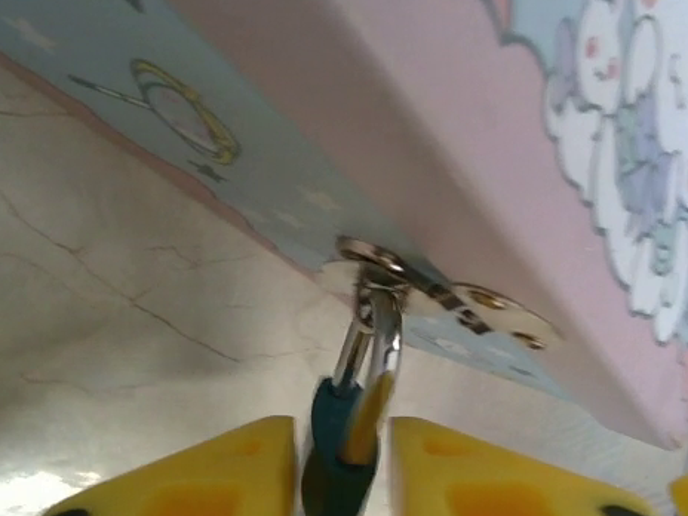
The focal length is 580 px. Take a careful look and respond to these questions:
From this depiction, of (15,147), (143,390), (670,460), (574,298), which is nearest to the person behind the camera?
(574,298)

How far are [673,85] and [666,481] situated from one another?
1.705 feet

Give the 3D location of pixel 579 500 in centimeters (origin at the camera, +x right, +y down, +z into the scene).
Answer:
(2.6, 2.7, 6.7)

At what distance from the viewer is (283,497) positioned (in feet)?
0.231

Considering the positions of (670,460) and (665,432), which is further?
(670,460)

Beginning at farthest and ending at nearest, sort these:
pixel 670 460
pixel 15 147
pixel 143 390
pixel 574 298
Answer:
1. pixel 670 460
2. pixel 143 390
3. pixel 15 147
4. pixel 574 298

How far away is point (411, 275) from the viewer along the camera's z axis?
0.078 m

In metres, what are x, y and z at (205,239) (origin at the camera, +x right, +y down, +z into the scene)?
(-0.028, -0.004, 0.117)

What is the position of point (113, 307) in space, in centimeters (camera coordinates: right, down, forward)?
(-4.2, 0.9, 10.5)

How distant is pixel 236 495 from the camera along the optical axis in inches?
2.78

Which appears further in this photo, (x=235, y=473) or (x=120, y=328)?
(x=120, y=328)

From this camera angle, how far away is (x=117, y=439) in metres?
0.111

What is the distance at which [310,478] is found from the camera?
84 millimetres

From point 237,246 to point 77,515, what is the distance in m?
0.067

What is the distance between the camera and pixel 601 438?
1.113ft

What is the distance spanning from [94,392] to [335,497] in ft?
0.168

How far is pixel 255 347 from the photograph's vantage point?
0.132 meters

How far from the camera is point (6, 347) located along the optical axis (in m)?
0.093

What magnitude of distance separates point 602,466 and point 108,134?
352 millimetres

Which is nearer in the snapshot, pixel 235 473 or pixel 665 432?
pixel 235 473

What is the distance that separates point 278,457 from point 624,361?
0.171 feet

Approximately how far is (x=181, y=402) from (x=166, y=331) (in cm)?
1.6

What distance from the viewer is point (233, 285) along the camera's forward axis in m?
0.124
